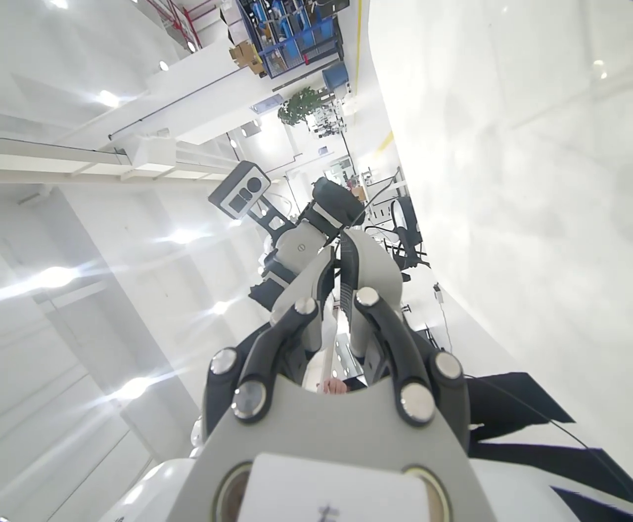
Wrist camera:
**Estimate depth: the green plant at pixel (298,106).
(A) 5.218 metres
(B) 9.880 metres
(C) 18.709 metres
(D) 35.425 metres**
(A)

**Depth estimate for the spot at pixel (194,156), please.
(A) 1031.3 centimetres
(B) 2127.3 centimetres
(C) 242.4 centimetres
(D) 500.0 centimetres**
(D)

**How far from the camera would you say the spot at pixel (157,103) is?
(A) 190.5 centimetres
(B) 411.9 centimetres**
(B)

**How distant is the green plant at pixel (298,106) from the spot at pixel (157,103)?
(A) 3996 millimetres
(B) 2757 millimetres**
(B)

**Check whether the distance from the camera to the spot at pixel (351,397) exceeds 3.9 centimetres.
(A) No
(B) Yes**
(B)

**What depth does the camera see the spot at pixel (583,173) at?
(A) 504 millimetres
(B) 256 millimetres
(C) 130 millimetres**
(C)

